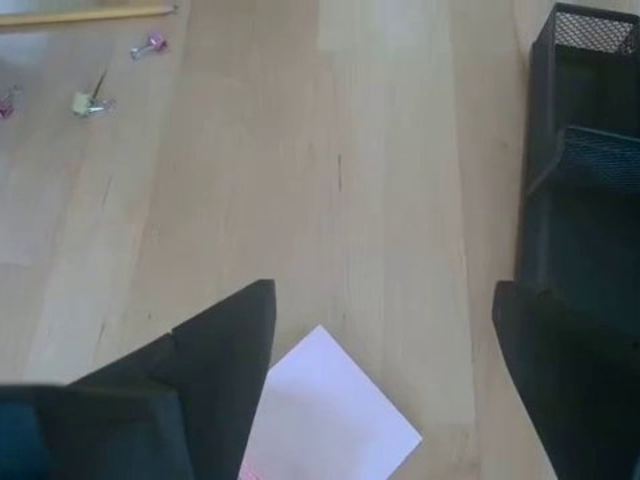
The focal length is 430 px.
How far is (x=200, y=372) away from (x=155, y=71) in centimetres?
28.2

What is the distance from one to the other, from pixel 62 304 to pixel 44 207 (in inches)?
2.50

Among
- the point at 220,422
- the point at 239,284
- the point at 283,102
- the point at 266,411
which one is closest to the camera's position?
the point at 220,422

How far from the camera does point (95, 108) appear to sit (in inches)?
11.41

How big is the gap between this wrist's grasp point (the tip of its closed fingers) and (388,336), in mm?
127

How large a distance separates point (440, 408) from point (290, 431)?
3.00 inches

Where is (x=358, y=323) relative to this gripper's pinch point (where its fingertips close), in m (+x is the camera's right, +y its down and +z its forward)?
(0.005, 0.027, 0.124)

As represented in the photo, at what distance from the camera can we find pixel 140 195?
0.869 feet

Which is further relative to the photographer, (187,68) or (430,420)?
(187,68)

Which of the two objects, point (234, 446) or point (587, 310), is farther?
point (587, 310)

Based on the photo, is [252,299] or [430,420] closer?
[252,299]

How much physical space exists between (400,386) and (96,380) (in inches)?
7.20

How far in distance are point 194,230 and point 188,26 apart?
162 mm

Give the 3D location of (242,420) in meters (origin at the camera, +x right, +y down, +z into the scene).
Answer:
(-0.017, 0.039, 0.093)

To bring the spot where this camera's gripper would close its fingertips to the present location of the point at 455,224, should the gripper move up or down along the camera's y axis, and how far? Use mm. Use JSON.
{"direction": "up", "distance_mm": 27}

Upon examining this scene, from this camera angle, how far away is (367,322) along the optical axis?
23.3cm

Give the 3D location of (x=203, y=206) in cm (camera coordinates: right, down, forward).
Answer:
(-6.9, -2.0, 26.1)

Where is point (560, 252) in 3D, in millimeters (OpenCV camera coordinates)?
(138, 7, 240)

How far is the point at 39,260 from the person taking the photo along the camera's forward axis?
9.90 inches

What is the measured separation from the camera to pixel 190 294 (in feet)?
0.793

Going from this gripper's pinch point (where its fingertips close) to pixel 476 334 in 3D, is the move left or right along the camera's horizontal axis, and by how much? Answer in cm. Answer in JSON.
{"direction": "right", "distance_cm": 6.9}

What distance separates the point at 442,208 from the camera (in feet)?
0.838

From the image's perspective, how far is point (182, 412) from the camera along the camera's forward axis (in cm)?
6.5

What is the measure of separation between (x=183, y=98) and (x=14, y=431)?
28.4 cm

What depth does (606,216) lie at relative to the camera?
0.247m

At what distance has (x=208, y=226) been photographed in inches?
10.09

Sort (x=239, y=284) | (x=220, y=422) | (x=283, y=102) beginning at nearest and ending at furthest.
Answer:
(x=220, y=422), (x=239, y=284), (x=283, y=102)
